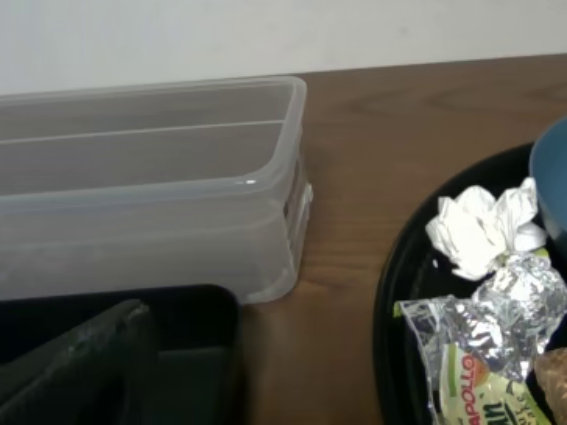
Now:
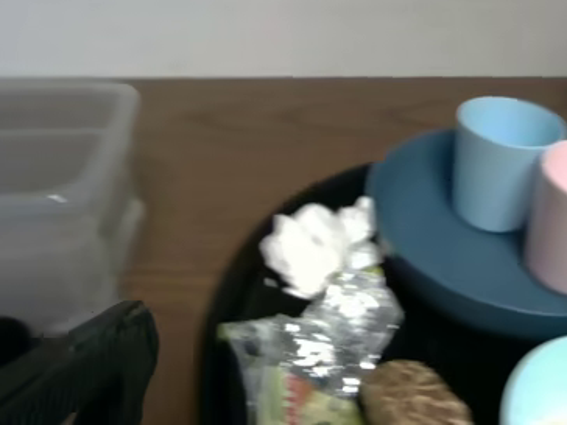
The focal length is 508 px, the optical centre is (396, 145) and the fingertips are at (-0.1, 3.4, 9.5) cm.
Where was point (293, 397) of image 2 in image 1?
[470, 376]
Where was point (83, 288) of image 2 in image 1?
[272, 263]
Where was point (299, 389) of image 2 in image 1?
[476, 369]
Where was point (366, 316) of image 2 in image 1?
[536, 300]
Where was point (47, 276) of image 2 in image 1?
[243, 251]
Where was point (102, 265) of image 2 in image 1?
[286, 243]
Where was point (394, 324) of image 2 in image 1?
[563, 309]
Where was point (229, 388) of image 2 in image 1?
[406, 363]
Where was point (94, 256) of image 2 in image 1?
[280, 234]
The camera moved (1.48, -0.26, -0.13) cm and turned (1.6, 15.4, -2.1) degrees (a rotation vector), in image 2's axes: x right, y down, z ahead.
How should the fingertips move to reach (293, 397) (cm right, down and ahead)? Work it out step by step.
Match in image 1: (470, 376)
Lens distortion: small
Corrected for the turn = (470, 376) rotated by (-1.6, -15.4, 2.1) degrees = (324, 393)
Shift in x = 324 - 293 = 31 px
Pixels from centre = 324 - 396 = -72 px
Depth = (focal length * move right - pixels from centre * move ahead) / shift = (508 * 1.48 - (-72) * (-0.13)) / 31 = (751.84 - 9.36) / 31 = 742.48 / 31 = 24.0 cm
Right of the camera = (x - centre x) * depth / focal length = (293 - 396) * 24.0 / 508 = -4.9 cm
Down from the camera = (y - centre y) * depth / focal length = (397 - 145) * 24.0 / 508 = 11.9 cm
Offset = (right, down, depth) - fingertips = (-4.9, 11.9, 24.0) - (-0.1, 3.4, 9.5) = (-4.8, 8.5, 14.5) cm
Between the fingers? no
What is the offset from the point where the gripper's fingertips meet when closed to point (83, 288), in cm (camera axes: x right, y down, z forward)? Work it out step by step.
Match in image 1: (272, 263)
Lens distortion: small, but the shift is too small to rely on once the turn is undone
Estimated depth: about 26.8 cm
Right of the camera: about -16.7 cm
Down from the camera: about 7.7 cm
Offset = (right, down, depth) - fingertips = (-16.7, 7.7, 26.8) - (-0.1, 3.4, 9.5) = (-16.6, 4.3, 17.3) cm
Between the fingers? no
